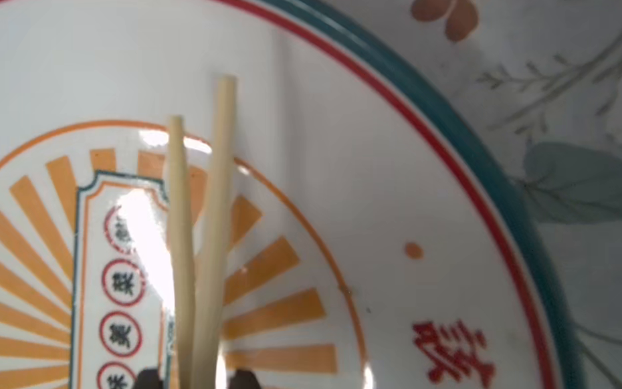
Say how far pixel (467, 228) is from pixel (176, 357). Report lengths in cm.
7.4
Say how far pixel (566, 55) is from pixel (451, 215). Report lengths in cm.
4.1
Say how far pixel (384, 373) is from pixel (475, 257). Report lengths in cm.
3.3
the depth at pixel (467, 228) in cm?
10.1
How far from the camera would you say pixel (451, 215) is in cm?
10.1
Please report the distance between the lens and pixel (475, 257). Report lengths in cm.
10.2
Please tell me the depth of pixel (566, 55) as seen from the camera. Report lengths in cm.
10.9
